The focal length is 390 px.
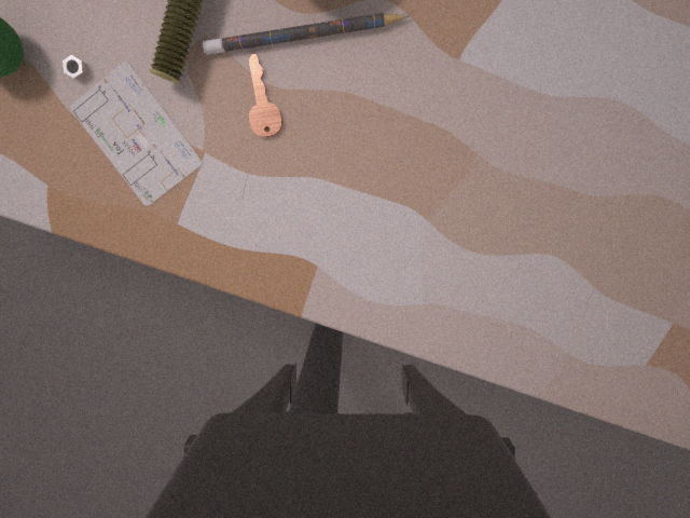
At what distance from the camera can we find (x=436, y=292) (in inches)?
11.49

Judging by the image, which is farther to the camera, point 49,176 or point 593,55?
point 49,176

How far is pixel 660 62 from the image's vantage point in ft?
0.86

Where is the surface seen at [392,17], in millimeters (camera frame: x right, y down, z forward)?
(32, -159, 257)

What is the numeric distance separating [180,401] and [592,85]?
1.40 m

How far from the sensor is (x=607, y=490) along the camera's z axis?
52.11 inches

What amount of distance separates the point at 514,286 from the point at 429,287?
2.49 inches

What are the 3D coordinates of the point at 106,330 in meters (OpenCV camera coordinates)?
(-0.778, 0.234, 1.269)

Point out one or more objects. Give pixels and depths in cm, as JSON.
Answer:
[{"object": "card", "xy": [136, 134], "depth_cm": 27.7}, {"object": "key", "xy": [262, 108], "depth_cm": 27.0}, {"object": "pen", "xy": [300, 32], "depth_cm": 25.8}, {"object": "nut", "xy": [70, 65], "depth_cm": 26.9}]

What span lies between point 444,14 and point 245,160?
0.551 ft

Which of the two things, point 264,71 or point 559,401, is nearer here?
point 264,71

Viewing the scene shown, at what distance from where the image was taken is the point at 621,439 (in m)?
1.29

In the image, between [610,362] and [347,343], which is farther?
[347,343]

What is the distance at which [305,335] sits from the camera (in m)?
1.26

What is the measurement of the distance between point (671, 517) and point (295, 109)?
185.4cm

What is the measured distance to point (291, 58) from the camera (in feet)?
0.88

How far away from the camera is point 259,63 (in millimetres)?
267

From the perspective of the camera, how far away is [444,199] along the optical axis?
0.921 ft
